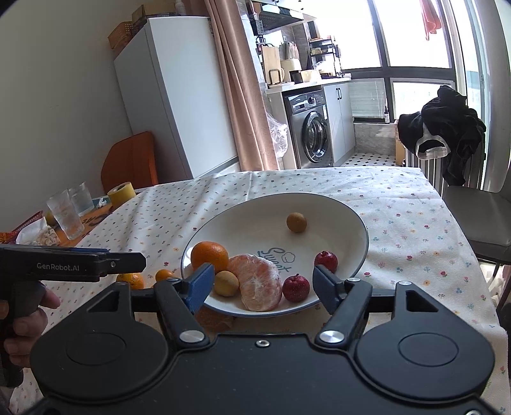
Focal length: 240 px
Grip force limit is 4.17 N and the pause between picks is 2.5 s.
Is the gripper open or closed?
The gripper is open.
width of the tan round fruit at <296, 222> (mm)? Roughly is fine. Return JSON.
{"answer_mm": 27}
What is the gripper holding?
The gripper isn't holding anything.
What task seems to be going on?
Someone seems to be using a hand-held gripper to pick up or sort fruit at a table.
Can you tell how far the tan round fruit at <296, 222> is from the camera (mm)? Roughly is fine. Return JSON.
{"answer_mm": 308}
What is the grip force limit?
The grip force limit is 4.17 N.
